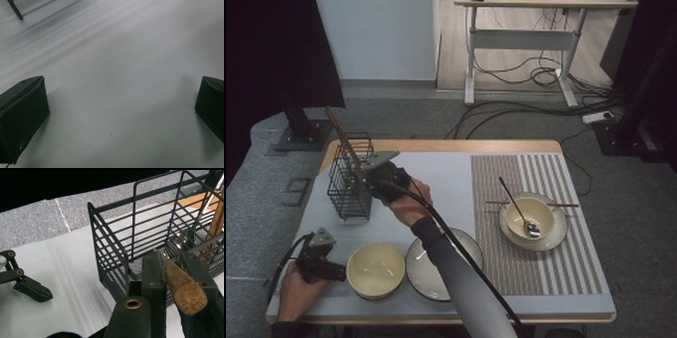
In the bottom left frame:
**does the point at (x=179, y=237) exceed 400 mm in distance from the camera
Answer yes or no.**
no

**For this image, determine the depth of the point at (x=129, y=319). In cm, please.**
6.3

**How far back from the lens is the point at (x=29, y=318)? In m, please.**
0.276

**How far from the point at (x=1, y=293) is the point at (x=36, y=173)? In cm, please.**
87.3

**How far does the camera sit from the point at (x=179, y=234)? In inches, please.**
11.2

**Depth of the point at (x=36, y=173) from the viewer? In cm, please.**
104.3

